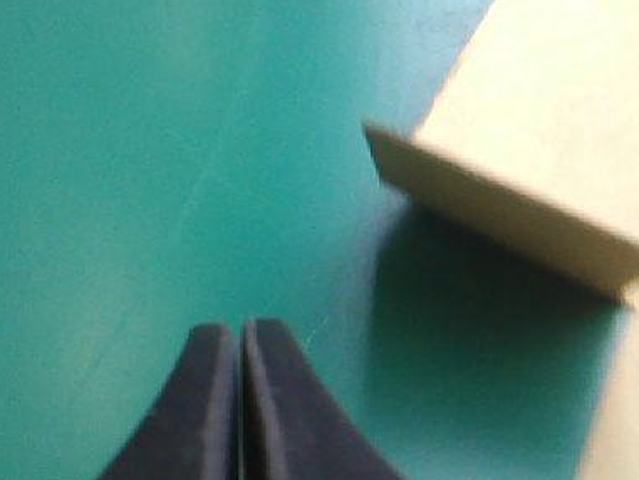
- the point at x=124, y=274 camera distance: 31.4cm
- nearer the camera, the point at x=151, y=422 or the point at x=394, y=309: the point at x=151, y=422
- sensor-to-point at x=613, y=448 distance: 26.4cm
